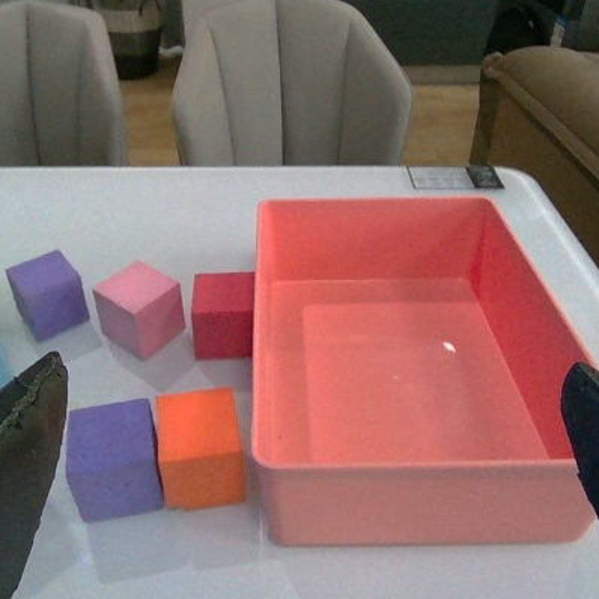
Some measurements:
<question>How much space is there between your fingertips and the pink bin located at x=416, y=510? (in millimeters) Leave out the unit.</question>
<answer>335</answer>
